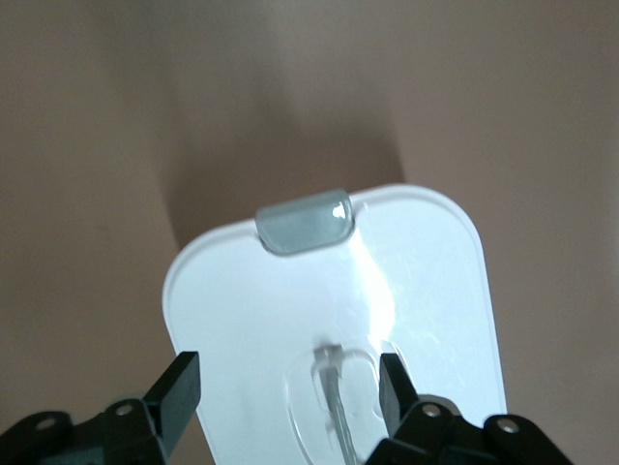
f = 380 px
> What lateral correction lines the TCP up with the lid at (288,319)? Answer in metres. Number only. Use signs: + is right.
-0.007
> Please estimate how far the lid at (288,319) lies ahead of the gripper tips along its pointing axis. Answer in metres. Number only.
0.105
